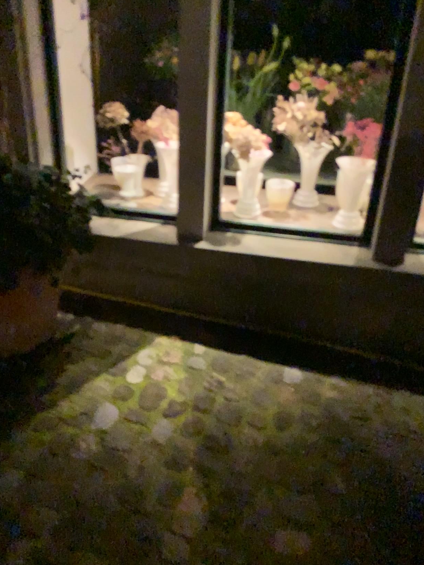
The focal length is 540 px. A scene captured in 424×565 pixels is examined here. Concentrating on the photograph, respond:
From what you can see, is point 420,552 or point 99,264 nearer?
point 420,552

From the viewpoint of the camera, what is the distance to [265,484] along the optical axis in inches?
65.9

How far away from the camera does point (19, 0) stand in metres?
2.03

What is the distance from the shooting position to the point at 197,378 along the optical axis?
2089 millimetres

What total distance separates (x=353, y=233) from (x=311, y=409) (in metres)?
0.83

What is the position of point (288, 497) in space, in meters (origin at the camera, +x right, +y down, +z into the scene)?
(0.23, 0.65, 1.64)

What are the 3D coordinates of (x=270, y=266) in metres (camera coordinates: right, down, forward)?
(0.24, -0.06, 2.26)

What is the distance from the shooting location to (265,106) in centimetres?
306

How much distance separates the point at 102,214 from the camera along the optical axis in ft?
7.18

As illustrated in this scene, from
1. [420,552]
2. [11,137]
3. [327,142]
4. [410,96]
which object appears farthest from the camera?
[327,142]

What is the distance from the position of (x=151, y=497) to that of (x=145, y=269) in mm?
1083

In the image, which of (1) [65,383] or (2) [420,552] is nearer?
(2) [420,552]

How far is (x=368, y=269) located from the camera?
217 cm

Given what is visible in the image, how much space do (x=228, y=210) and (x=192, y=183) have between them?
23 centimetres

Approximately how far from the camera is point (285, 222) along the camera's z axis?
2.48 metres

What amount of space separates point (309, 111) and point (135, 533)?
2.05 metres

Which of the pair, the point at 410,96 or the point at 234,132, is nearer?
the point at 410,96

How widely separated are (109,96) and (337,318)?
169 cm

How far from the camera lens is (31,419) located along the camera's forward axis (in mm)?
1807

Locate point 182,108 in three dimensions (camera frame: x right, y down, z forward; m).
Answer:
(-0.12, -0.68, 2.12)

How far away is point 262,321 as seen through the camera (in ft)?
7.88

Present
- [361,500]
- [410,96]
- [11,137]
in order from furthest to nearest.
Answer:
[11,137]
[410,96]
[361,500]

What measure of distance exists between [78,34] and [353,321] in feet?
5.40
